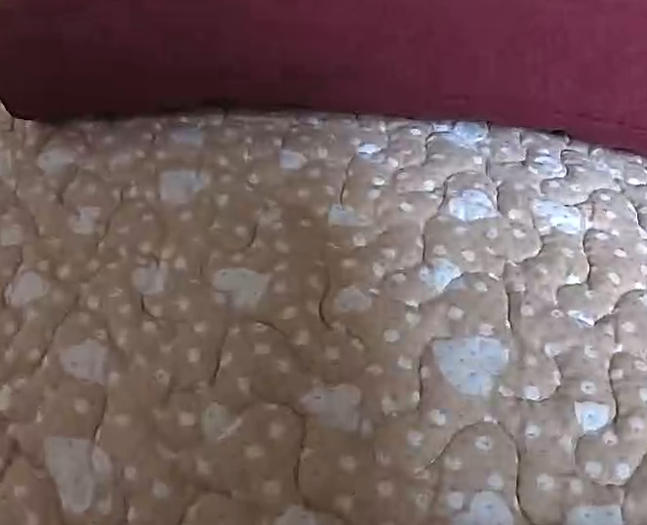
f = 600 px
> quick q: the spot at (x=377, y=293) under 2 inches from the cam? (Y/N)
N
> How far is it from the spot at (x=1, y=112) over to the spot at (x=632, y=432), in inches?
~10.1 inches
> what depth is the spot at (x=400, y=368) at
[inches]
The spot at (x=400, y=368) sits about 5.2 inches away.
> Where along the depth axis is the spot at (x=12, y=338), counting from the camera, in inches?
Maybe 5.5 inches.
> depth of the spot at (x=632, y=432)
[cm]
It's 11.8 centimetres away.
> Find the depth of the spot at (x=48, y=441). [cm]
11.9 centimetres.
